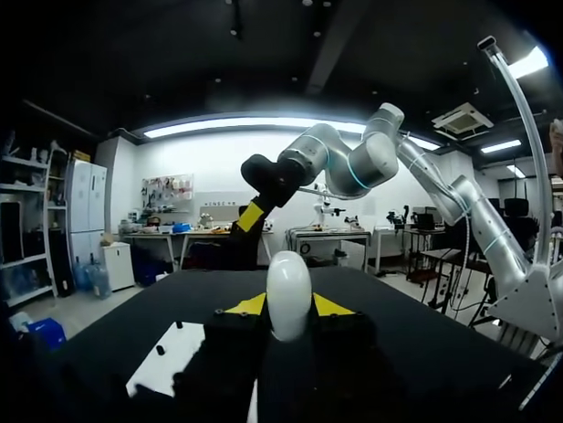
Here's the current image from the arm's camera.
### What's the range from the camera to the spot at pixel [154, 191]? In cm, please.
302.1

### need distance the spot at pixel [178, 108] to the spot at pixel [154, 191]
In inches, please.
61.7

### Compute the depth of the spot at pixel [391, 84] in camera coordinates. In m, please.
2.409

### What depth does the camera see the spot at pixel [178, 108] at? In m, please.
2.719

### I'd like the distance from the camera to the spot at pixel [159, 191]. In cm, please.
302.3

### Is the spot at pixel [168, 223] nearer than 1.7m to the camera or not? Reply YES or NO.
NO

